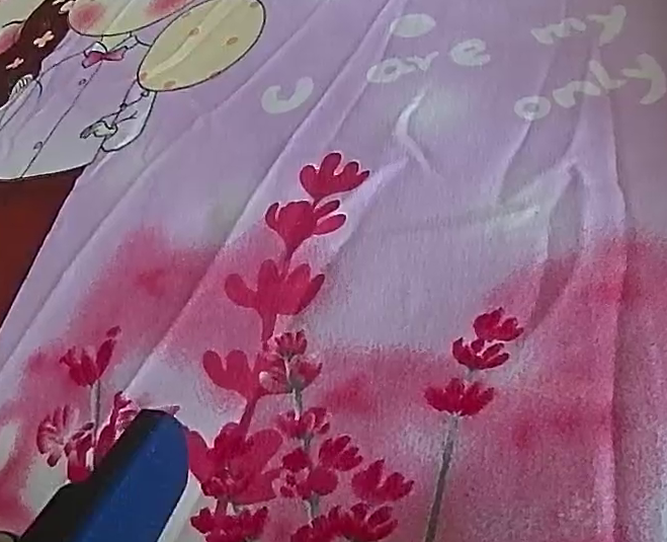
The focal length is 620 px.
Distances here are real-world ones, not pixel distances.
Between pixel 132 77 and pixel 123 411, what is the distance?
165 millimetres

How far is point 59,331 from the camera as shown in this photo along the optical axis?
0.642 ft

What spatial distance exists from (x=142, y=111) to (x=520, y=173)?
160mm

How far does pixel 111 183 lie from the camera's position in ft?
0.75

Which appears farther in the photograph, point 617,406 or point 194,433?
point 194,433

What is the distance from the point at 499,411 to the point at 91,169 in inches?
7.20

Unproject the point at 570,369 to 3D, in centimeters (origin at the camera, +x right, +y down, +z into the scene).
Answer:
(5.9, 2.5, 14.7)

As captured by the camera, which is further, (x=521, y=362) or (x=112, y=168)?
(x=112, y=168)

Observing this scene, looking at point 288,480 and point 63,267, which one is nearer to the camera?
point 288,480

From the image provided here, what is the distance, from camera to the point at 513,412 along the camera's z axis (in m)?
0.14

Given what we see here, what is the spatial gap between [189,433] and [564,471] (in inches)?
3.83

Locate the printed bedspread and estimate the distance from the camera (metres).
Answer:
(348, 151), 0.210 metres

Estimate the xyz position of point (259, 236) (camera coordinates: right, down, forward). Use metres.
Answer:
(-0.024, -0.011, 0.197)

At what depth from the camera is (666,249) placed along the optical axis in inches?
6.26

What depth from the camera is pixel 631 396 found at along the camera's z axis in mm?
138

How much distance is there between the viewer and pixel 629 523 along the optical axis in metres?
0.12

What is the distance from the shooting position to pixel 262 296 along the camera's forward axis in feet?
0.60

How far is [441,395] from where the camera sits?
0.15 meters
